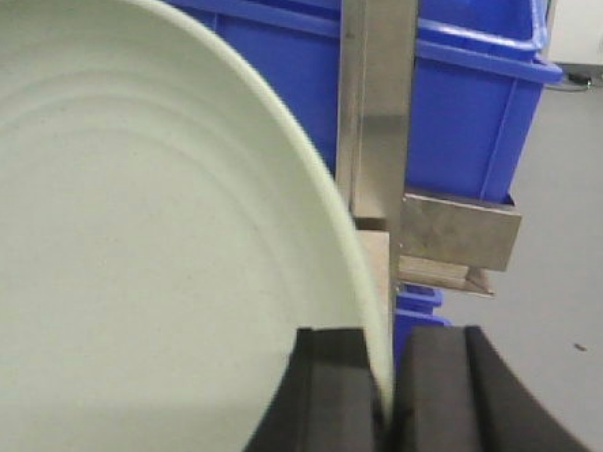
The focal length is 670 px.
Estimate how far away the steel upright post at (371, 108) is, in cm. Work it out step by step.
Physical size ≈ 6.1 cm
Edge pixels: (339, 107), (408, 110)
Apparent size = √((408 - 339)² + (110 - 107)²) = 69 px
Depth = focal length × physical size / apparent size = 670 × 6.1 / 69 = 59.2 cm
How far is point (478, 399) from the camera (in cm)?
9.3
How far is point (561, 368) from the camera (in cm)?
158.9
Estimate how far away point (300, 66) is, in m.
0.647
